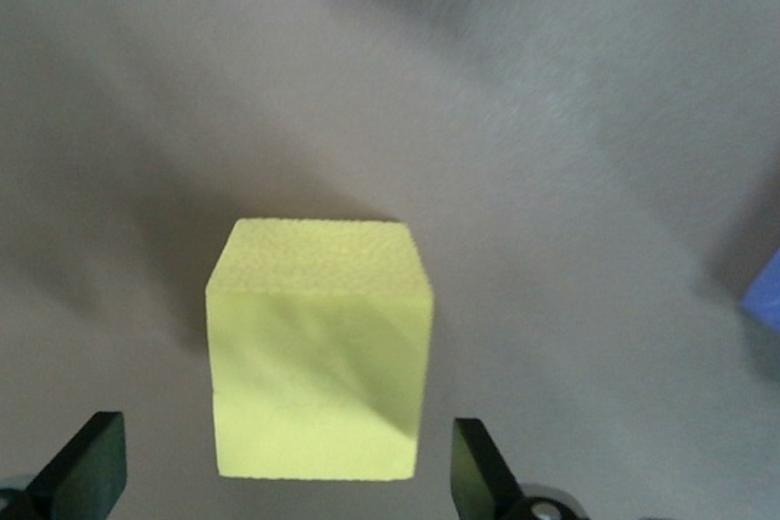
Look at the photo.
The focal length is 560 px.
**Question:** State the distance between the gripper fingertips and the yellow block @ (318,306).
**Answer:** Close to 0.05 m.

